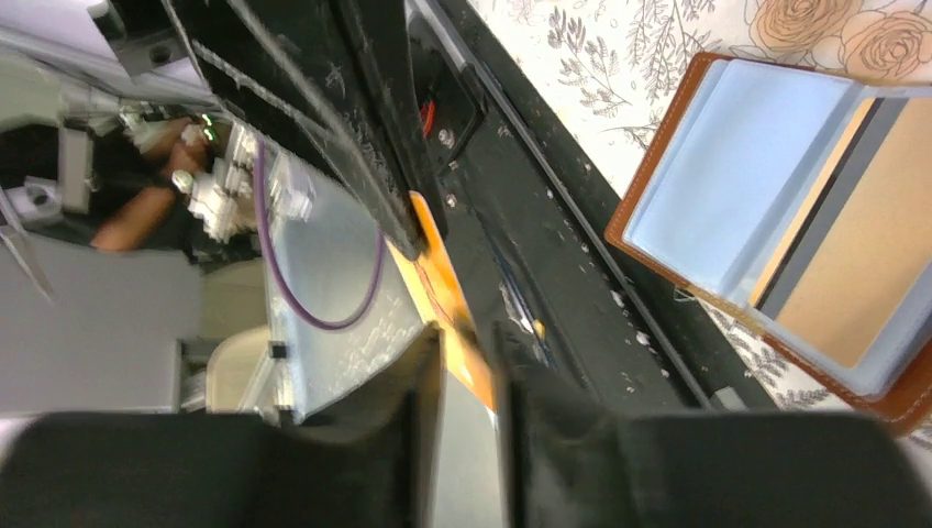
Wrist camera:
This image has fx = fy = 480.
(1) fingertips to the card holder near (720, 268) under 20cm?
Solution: Yes.
